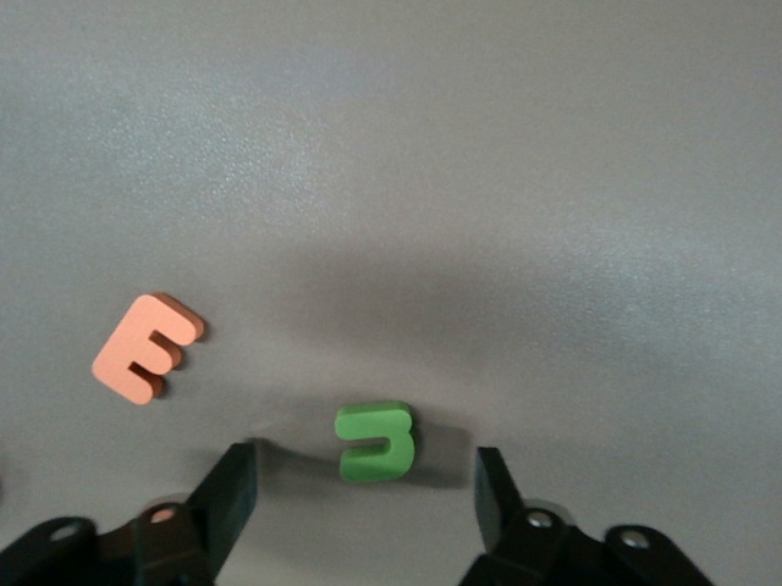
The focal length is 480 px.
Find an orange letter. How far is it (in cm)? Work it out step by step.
Position in the image: (139, 353)
Edge pixels: (116, 391), (178, 303)
Size in pixels = √((178 − 116)² + (391 − 303)²) = 108 px
True size ≈ 3.3 cm
Depth = focal length × true size ÷ size in pixels = 480 × 3.3 ÷ 108 = 14.7 cm
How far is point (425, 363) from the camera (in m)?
0.154
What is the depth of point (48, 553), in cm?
9.5
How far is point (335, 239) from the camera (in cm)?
14.7
